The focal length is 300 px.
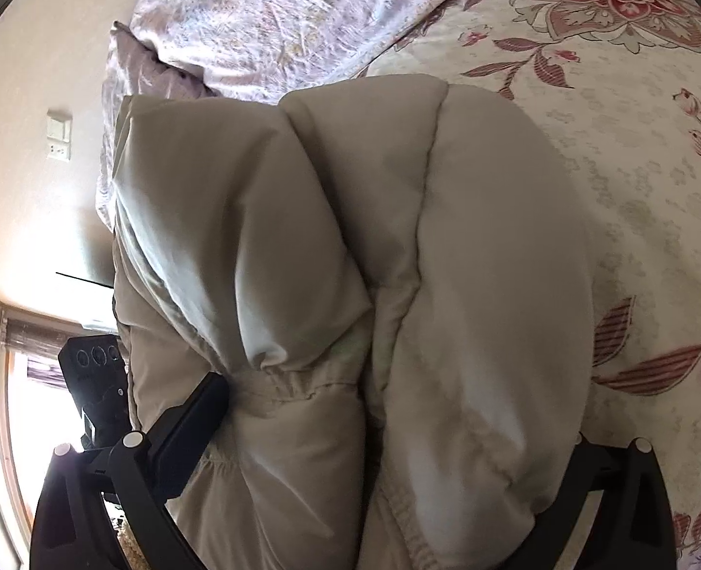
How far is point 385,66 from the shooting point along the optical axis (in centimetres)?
20.7

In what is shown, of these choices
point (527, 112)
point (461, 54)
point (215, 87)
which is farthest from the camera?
point (215, 87)

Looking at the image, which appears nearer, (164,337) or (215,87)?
(164,337)

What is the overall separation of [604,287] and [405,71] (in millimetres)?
205

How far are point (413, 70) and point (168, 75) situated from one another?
353 mm

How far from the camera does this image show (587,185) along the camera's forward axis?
88 millimetres

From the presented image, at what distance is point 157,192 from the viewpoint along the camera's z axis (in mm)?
64

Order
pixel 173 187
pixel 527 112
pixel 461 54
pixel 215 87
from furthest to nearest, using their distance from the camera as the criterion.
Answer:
pixel 215 87 → pixel 461 54 → pixel 527 112 → pixel 173 187

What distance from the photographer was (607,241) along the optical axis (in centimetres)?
8.0

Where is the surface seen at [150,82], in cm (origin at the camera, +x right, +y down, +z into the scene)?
(-28.9, -29.3, 28.3)

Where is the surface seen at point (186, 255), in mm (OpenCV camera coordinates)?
(-44, -8, 71)

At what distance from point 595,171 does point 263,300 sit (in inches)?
5.20

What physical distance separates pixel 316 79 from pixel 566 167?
10.58 inches

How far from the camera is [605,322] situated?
0.251 ft

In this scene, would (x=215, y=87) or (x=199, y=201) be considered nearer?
(x=199, y=201)

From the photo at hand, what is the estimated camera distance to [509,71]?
120 mm

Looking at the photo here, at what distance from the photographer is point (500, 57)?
0.125 metres

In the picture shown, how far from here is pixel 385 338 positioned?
0.257ft

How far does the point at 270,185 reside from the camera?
70mm

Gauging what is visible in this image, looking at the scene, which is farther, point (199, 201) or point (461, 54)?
point (461, 54)

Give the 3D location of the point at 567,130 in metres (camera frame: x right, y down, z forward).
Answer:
(0.098, -0.070, 0.095)

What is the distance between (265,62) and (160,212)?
30.2cm
